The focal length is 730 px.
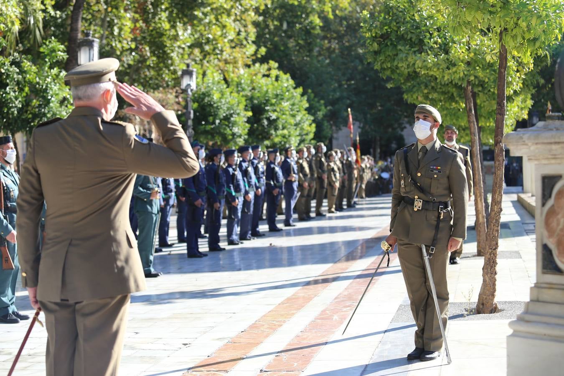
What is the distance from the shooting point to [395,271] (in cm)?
1063

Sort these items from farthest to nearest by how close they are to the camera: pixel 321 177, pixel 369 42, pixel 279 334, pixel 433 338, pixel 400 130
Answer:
pixel 400 130
pixel 321 177
pixel 369 42
pixel 279 334
pixel 433 338

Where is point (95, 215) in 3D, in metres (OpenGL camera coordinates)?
(-0.92, -0.14, -3.59)

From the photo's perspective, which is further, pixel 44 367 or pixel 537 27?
pixel 537 27

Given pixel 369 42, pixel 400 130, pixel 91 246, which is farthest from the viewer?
pixel 400 130

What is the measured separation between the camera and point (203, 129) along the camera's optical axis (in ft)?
81.8

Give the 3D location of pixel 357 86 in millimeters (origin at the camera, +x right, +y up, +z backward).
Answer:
(4970, 6677, -48031)

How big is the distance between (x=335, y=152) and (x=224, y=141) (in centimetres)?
381

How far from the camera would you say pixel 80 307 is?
3604 mm

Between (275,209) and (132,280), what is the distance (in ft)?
48.9

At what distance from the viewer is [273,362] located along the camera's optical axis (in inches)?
233

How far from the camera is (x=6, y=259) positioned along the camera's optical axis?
25.4 feet

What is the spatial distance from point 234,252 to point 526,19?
328 inches

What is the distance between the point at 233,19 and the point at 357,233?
12.8 m

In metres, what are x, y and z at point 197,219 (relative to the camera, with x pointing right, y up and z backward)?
(-1.59, -0.60, -13.78)

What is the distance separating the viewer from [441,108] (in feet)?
51.4

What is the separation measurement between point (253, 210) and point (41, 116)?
5295 millimetres

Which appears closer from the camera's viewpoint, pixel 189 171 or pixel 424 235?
pixel 189 171

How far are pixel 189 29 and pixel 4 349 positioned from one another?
64.1 feet

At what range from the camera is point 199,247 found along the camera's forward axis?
15.3 metres

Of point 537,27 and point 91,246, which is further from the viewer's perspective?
point 537,27

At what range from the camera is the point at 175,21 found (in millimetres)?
24359

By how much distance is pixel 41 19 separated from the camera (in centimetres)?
1798
